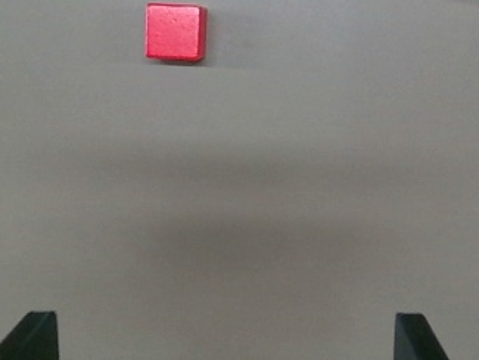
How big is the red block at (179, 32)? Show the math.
Real span ~ 5.3 cm
Edges: (147, 31), (206, 33)
Apparent span = sqrt((206 - 147)**2 + (33 - 31)**2) = 59 px
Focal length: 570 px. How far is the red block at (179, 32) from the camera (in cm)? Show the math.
Depth = focal length * real span / apparent span = 570 * 5.3 / 59 = 51.2 cm
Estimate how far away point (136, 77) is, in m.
0.565
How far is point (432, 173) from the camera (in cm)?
57.7
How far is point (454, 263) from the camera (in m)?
0.591
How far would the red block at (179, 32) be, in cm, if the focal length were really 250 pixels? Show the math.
Depth = focal length * real span / apparent span = 250 * 5.3 / 59 = 22.5 cm
